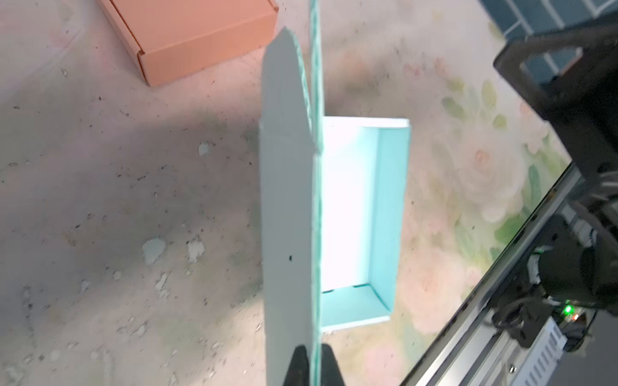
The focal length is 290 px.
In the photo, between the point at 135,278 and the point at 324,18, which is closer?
the point at 135,278

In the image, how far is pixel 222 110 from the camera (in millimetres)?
310

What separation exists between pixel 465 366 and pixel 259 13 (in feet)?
1.427

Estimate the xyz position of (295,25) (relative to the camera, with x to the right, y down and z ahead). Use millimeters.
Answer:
(-17, -200, 369)

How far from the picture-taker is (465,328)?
0.346 m

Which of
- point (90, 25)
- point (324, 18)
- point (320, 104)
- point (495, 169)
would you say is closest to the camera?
point (320, 104)

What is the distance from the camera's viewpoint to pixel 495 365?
345 millimetres

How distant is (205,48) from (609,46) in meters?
0.307

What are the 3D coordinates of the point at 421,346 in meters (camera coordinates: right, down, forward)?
(0.126, 0.161, 0.322)

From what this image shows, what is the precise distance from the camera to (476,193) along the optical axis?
403mm

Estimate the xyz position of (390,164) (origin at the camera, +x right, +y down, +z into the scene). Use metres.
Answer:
(0.064, -0.020, 0.225)

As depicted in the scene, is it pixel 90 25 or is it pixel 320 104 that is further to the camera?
pixel 90 25

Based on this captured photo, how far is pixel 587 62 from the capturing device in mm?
166

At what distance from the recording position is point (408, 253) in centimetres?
34.5

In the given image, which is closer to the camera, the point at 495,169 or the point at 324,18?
the point at 324,18

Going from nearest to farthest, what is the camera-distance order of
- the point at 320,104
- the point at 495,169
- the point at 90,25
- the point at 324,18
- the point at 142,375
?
the point at 320,104
the point at 142,375
the point at 90,25
the point at 324,18
the point at 495,169

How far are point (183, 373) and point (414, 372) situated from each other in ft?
0.775

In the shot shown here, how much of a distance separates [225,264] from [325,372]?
21.5cm

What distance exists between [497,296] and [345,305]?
23.8 cm

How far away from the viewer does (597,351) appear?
0.402 m

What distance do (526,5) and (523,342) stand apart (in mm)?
537

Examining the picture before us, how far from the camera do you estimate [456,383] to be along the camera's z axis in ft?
1.069

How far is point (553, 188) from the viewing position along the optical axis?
1.521 feet
